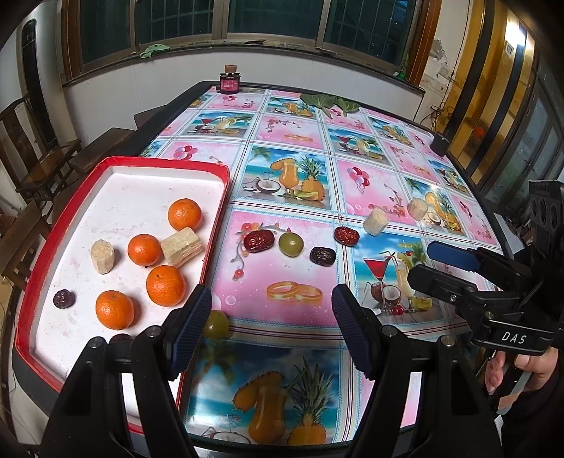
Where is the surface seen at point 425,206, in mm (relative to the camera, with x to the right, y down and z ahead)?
(245, -38, 279)

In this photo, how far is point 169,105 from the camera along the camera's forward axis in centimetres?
46.9

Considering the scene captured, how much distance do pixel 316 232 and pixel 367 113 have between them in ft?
1.742

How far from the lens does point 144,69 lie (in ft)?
3.165

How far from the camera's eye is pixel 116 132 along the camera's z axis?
0.911m

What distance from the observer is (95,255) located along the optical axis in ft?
0.529

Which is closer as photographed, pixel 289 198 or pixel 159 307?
pixel 159 307

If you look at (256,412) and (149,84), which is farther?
(149,84)

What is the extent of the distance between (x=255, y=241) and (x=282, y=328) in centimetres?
8.8

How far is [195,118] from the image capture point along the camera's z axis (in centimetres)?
41.7

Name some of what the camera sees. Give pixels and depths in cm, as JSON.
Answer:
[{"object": "tray", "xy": [215, 225], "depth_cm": 20.7}]

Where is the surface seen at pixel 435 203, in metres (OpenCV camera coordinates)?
(0.316, -0.052, 0.328)

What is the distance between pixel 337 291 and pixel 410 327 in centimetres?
15.8

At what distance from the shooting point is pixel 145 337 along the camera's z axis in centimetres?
6.8

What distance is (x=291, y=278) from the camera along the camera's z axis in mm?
213

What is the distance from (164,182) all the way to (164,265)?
0.148 metres

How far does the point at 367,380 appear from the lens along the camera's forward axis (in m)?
0.150

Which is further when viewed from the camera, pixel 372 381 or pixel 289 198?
pixel 289 198
